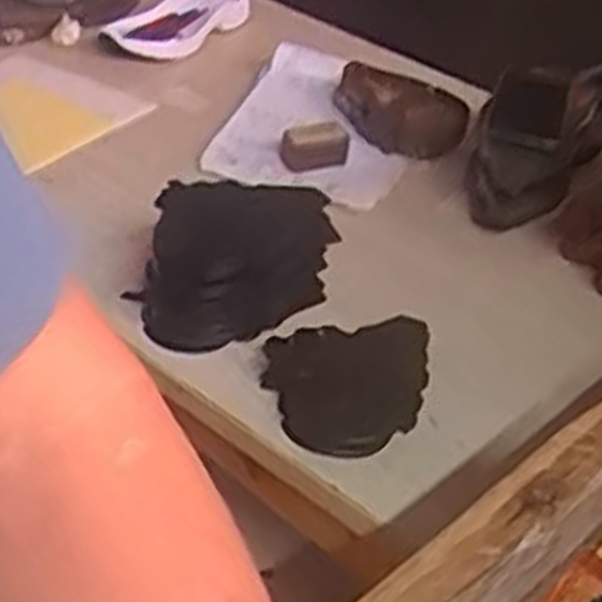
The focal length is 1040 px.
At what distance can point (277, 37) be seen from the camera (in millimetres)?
1388

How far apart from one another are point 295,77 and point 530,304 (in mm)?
476

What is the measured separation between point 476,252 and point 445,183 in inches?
4.53

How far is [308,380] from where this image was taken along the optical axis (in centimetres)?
79.0

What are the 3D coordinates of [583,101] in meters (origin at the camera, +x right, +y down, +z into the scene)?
(0.296, -0.209, 1.087)

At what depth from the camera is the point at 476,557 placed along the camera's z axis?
42.3 centimetres

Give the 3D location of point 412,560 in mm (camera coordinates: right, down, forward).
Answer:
(45, 105, 422)

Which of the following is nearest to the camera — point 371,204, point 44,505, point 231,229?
point 44,505

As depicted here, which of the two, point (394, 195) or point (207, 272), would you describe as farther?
point (394, 195)

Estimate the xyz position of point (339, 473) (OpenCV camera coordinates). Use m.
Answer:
(0.028, 0.123, 0.746)

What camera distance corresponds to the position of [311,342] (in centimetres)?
82.9

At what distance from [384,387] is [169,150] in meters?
0.47

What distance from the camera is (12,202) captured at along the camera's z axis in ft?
0.99

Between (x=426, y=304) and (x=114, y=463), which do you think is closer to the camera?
(x=114, y=463)

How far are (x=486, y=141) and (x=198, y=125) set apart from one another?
0.33m

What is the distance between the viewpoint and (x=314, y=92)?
1231 mm

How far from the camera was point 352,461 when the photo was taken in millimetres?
753

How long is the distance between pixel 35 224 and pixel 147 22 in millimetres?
1091

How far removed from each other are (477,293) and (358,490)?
0.26 meters

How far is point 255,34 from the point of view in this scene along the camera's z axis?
139.7cm

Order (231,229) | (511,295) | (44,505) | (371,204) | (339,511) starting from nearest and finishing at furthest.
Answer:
(44,505) → (339,511) → (231,229) → (511,295) → (371,204)

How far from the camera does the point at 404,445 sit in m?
0.78

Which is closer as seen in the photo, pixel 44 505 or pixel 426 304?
pixel 44 505
